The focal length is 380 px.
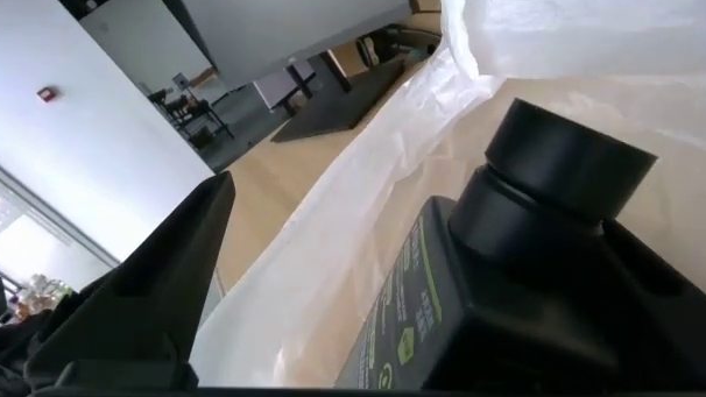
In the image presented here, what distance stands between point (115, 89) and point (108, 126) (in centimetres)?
28.2

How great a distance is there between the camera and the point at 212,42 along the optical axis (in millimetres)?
730

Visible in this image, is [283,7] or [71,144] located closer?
[283,7]

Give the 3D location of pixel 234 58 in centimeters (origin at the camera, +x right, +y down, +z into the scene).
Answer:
(-22.1, -26.2, 72.1)

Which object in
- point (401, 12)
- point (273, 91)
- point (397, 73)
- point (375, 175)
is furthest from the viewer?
point (273, 91)

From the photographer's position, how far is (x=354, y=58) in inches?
28.79

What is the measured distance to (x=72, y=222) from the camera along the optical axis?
2.927 metres

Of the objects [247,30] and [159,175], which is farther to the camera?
[159,175]

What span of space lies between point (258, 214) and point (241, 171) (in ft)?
0.635

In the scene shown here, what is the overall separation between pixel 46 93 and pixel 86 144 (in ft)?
1.341

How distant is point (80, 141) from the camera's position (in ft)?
9.224

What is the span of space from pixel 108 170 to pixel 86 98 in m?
0.543

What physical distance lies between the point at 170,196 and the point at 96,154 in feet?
2.012

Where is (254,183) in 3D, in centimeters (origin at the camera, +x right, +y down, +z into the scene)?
(-15.0, -2.2, 59.0)

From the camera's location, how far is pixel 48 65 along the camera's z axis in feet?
8.545

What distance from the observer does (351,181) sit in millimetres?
192

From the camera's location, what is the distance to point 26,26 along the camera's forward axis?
2.502m

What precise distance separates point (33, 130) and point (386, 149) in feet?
11.003

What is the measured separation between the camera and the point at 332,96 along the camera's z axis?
676 millimetres

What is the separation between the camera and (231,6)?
2.121ft

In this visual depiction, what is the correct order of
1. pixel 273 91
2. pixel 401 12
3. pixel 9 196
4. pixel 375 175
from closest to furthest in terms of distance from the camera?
pixel 375 175, pixel 401 12, pixel 273 91, pixel 9 196

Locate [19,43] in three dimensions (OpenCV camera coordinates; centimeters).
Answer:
(-216.9, -101.1, 250.6)

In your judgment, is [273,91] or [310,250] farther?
[273,91]
